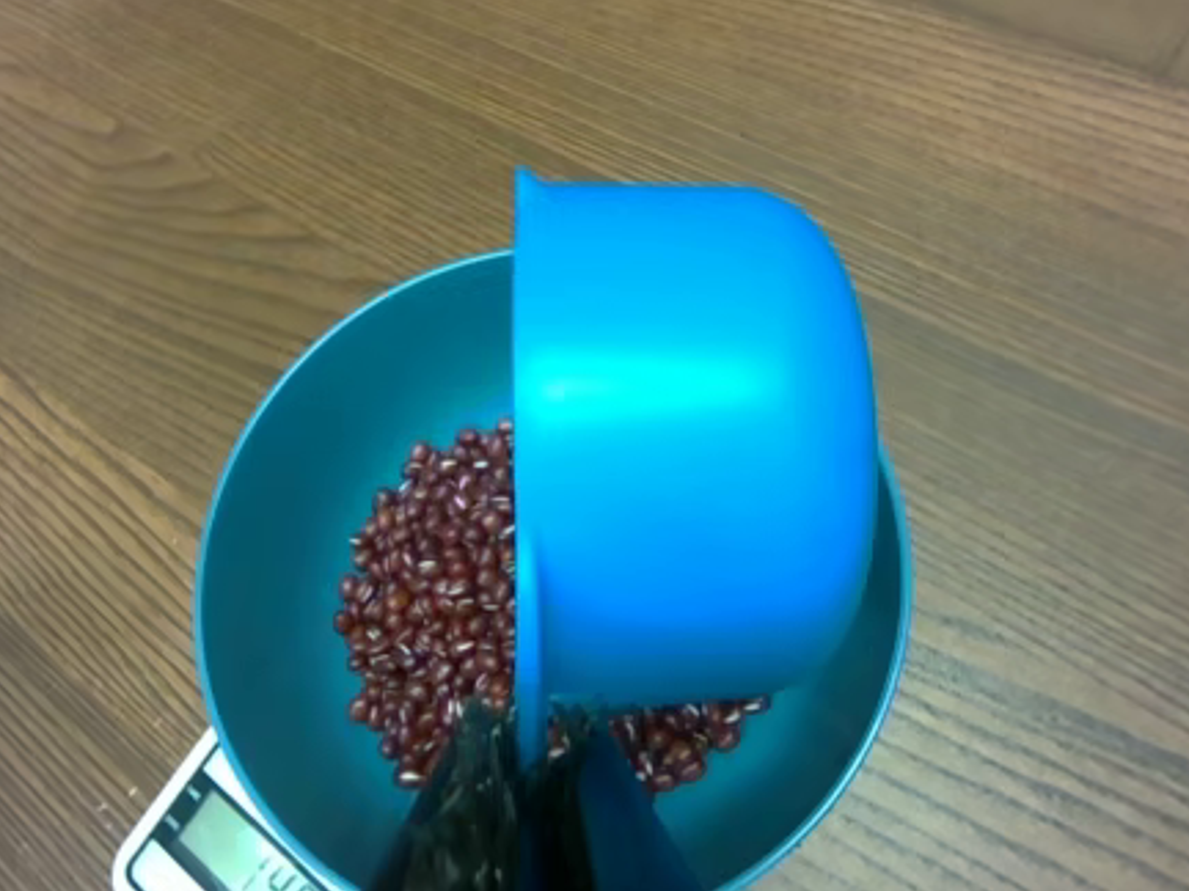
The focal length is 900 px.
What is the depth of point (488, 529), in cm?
25.9
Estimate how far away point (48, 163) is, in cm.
42.4
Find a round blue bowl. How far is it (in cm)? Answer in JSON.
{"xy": [403, 375], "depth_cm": 26.2}
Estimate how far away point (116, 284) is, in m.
0.388
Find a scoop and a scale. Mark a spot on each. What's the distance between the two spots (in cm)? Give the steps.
Scoop: at (689, 353), depth ≈ 10.8 cm
Scale: at (207, 875), depth ≈ 26.6 cm
Gap in the image plane ≈ 18.7 cm
Depth gap = 26.6 - 10.8 = 15.8 cm
Distance = √(gap in the image plane² + depth gap²) = √(18.7² + 15.8²) = 24.5 cm
